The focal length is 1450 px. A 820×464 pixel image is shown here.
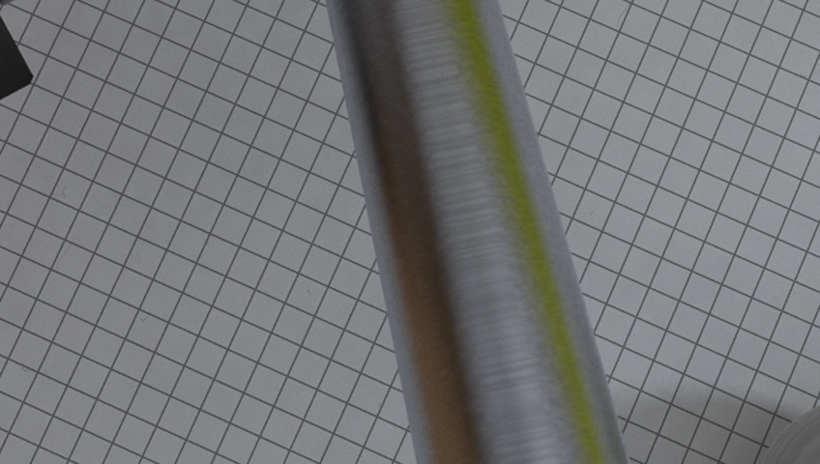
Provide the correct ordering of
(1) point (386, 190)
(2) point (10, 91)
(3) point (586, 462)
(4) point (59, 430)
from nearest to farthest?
(3) point (586, 462) → (1) point (386, 190) → (2) point (10, 91) → (4) point (59, 430)

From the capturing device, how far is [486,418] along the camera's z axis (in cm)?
26.6

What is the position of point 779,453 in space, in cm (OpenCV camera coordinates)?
(11.2, 6.7, 43.9)

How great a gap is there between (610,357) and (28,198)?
204 mm

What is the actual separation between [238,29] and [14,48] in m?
0.14

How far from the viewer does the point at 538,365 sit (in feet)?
0.89

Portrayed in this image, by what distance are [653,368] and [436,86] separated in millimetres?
208

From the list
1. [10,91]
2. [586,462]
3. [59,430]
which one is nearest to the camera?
[586,462]

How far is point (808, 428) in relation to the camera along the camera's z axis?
436 millimetres

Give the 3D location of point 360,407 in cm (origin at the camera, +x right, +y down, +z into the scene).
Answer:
(-1.7, 5.9, 48.5)

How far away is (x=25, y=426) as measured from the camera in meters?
0.48

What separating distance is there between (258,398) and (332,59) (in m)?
0.12

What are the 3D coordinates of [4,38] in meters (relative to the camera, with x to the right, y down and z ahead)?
(-0.102, -0.049, 0.365)

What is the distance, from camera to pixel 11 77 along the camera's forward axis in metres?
0.38

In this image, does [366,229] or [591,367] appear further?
[366,229]

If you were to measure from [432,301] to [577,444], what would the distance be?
0.135 feet

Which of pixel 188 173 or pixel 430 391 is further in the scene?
pixel 188 173

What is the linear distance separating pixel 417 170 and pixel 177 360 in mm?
211

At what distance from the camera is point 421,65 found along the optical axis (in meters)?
0.31

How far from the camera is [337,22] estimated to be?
33.5 cm

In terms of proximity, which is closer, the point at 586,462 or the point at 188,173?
the point at 586,462

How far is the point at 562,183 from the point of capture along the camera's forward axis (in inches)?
19.42

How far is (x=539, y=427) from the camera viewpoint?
0.866 ft
